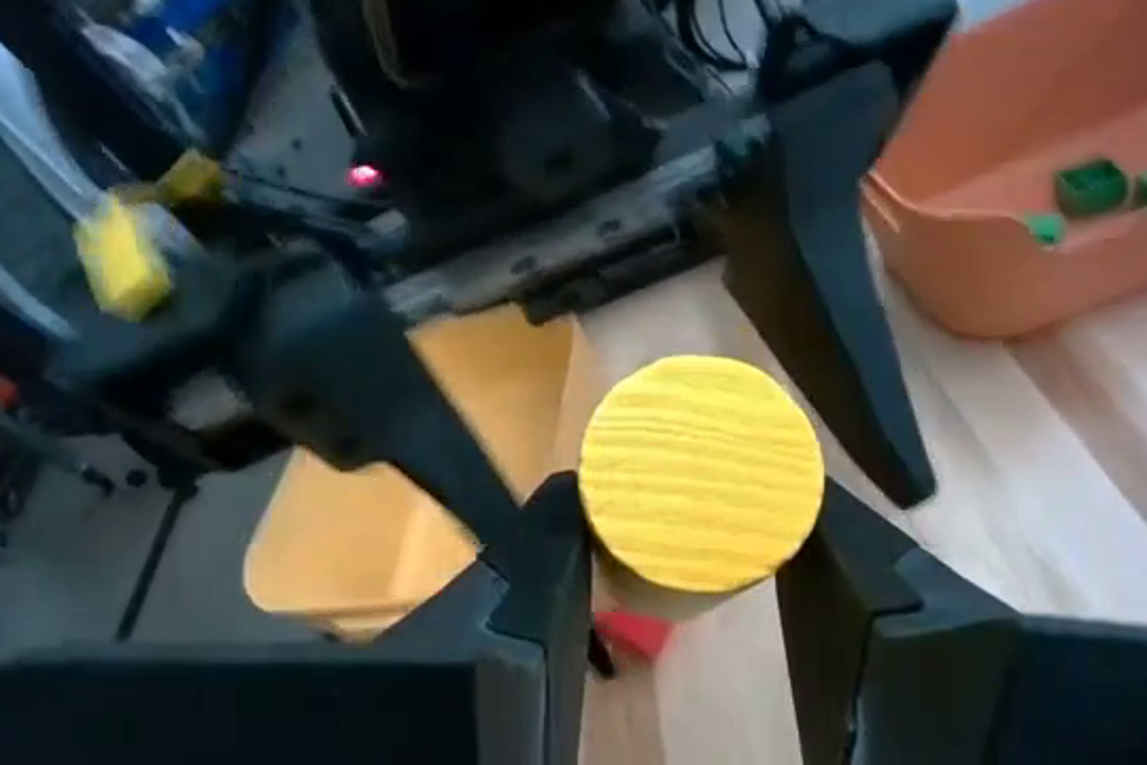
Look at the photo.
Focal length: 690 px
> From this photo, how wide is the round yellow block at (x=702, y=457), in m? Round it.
0.03 metres
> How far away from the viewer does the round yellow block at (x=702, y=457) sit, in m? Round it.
0.09 metres
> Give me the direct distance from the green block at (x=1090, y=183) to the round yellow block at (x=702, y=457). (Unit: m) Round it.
0.52 metres
